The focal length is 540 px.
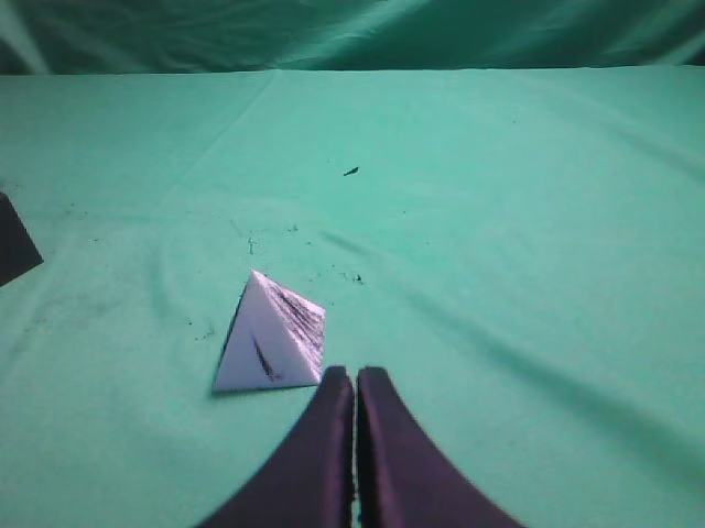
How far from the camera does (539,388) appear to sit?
0.268 m

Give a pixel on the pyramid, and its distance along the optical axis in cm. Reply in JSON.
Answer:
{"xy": [272, 336], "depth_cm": 28.5}

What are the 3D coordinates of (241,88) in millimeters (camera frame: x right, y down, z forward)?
(-138, -191, 663)

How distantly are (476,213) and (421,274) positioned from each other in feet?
0.252

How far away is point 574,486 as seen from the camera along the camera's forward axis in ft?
0.746

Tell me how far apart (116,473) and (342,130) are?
0.364 metres

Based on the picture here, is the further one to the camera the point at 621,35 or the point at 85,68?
the point at 85,68

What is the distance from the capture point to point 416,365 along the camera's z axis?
0.947 ft

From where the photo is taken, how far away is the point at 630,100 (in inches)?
19.95

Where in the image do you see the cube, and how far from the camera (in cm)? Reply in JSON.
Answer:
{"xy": [13, 243], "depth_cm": 38.7}

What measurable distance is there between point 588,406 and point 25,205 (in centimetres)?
48.2

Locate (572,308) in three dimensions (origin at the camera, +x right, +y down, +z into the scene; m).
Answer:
(0.123, 0.036, 0.307)

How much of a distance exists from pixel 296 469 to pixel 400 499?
0.62 inches

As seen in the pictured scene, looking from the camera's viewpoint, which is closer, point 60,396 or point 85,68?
point 60,396

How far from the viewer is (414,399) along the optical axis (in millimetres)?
272

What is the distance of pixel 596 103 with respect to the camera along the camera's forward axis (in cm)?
50.9

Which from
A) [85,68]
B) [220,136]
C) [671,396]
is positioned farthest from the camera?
[85,68]

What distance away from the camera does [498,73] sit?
59.5cm

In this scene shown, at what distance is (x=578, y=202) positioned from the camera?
1.268 ft
